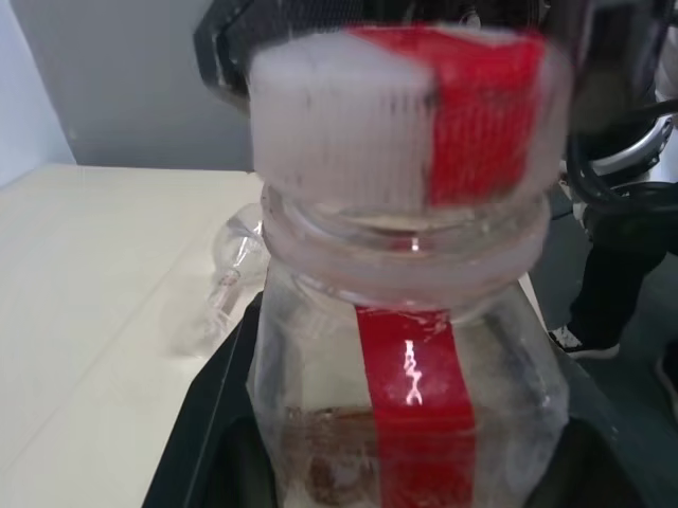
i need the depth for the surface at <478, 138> roughly 2.4 inches
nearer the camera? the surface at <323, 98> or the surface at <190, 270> the surface at <323, 98>
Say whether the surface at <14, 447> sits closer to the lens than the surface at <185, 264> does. yes
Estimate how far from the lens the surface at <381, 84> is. roughly 2.3 inches
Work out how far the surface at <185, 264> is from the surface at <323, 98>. roughly 14.2 inches
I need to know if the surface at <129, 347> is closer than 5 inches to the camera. no
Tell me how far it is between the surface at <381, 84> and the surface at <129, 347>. roughly 12.5 inches
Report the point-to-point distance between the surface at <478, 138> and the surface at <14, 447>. roughly 12.5 inches
